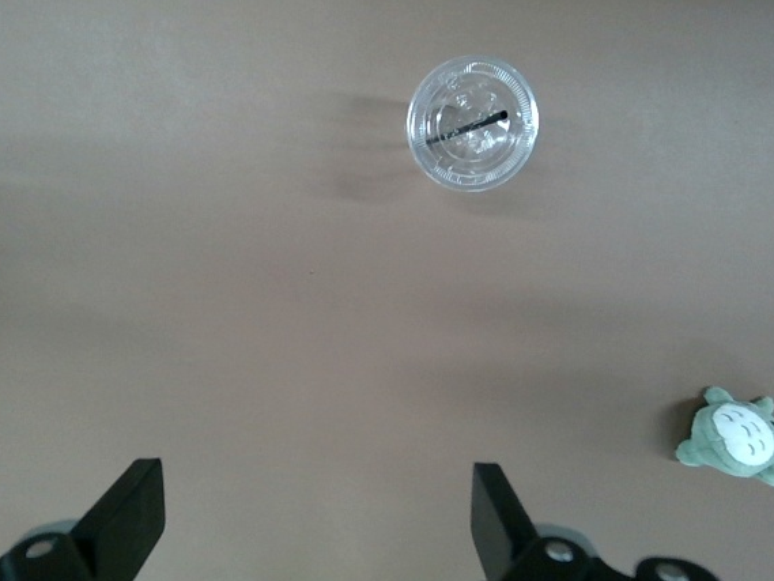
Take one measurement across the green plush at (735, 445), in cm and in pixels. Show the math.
Real size ~ 7.6 cm
Opposite edges: (729, 473), (746, 403)
Size in the image = sqrt((746 - 729)**2 + (473 - 403)**2) = 72 px
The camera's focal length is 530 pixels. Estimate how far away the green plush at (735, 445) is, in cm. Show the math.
Depth = focal length * real size / size in the image = 530 * 7.6 / 72 = 55.9 cm
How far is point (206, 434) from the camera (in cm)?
60.5
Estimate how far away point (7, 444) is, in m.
0.614
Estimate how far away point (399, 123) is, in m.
0.528
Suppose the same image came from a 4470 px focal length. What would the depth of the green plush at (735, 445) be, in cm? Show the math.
Depth = focal length * real size / size in the image = 4470 * 7.6 / 72 = 471.8 cm
